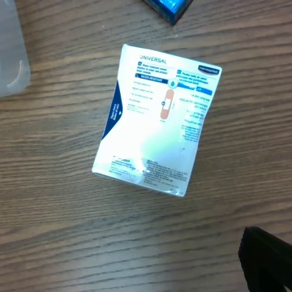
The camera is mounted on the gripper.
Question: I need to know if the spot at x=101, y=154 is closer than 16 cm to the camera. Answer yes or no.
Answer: No.

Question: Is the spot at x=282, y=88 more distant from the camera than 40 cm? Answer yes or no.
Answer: No.

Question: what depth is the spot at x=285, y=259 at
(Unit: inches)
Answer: 3.0 in.

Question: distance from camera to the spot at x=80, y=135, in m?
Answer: 0.254 m.

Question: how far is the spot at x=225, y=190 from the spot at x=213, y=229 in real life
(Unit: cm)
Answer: 4.0 cm.

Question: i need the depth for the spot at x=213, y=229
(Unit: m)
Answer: 0.264 m.

